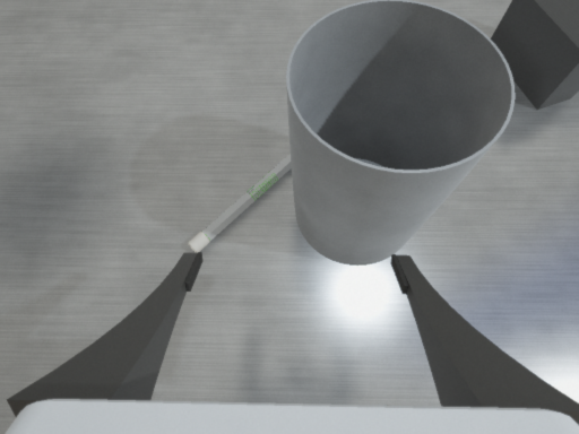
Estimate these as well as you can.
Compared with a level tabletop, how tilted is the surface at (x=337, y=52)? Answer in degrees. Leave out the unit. 89
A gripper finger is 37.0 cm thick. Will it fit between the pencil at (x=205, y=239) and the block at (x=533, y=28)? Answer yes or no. No.
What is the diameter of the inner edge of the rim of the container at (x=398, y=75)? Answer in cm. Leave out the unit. 9.2
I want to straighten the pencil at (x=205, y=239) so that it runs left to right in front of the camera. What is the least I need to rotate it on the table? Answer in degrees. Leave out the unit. 46
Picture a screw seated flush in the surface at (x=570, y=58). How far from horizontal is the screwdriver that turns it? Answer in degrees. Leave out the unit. 0
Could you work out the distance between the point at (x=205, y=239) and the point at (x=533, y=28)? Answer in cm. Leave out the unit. 29.9
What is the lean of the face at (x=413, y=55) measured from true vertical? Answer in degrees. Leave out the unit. 0
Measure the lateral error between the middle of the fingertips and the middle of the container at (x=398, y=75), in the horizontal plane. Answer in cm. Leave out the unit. 8.5
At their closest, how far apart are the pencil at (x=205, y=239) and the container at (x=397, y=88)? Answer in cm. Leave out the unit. 1.2
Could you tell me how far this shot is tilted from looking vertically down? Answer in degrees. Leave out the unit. 24
